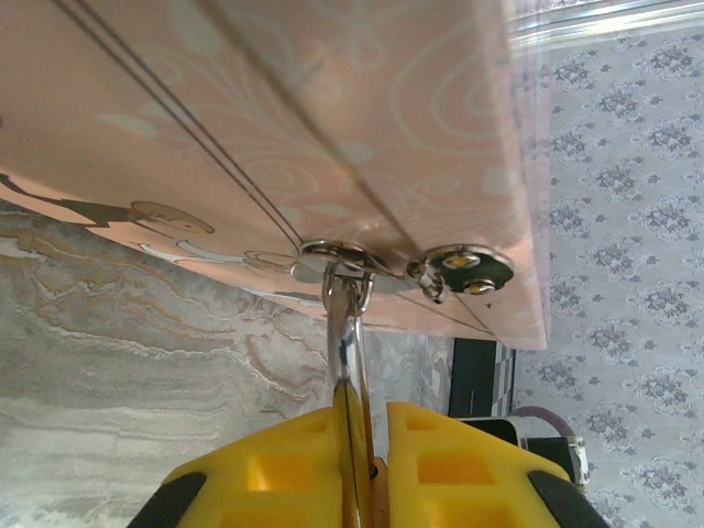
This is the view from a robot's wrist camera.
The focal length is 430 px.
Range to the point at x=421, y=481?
Around 6.1 cm.
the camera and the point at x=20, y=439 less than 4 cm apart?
Nope.
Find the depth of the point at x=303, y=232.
Around 7.5 cm.
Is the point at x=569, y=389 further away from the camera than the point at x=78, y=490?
Yep.
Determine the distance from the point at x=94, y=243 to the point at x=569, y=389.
Around 59.4 cm.
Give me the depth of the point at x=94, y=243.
Around 10.2 cm.
